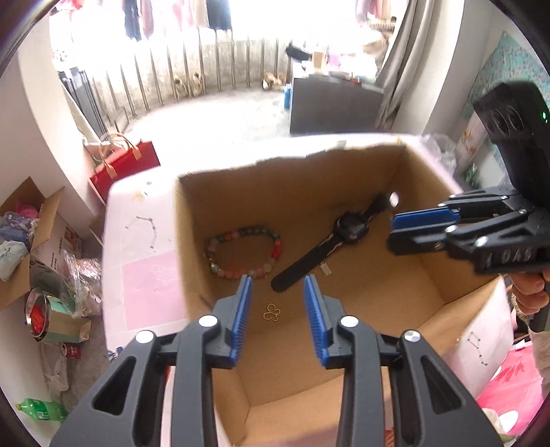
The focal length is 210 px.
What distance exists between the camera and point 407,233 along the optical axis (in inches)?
5.41

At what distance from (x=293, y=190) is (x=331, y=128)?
3.822 feet

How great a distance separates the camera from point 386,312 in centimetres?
21.5

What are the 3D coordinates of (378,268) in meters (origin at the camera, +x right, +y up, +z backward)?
(0.134, -0.048, -0.247)

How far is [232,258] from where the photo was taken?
0.247 m

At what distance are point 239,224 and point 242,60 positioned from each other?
2.074 meters

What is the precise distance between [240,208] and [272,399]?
206mm

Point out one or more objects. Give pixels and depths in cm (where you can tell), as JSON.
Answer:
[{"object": "gold butterfly charm", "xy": [271, 312], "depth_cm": 21.5}, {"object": "dark cabinet", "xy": [333, 106], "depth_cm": 103.6}, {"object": "coloured bead bracelet", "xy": [240, 252]}, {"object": "red bag", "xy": [124, 165], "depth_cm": 75.3}, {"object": "black watch", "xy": [347, 234], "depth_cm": 25.9}, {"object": "open cardboard box", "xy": [303, 179], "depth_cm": 22.3}]

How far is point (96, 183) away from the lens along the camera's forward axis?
0.675 meters

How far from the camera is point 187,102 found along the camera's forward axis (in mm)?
1580

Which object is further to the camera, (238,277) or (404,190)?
(404,190)

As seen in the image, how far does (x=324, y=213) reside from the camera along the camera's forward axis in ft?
0.934

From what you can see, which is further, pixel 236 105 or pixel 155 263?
pixel 236 105

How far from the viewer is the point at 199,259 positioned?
0.614 ft

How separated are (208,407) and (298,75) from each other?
123.7cm

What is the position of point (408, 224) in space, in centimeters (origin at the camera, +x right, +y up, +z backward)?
(10.7, 0.6, -14.5)

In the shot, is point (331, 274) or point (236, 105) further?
point (236, 105)

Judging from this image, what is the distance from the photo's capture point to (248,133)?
4.063ft
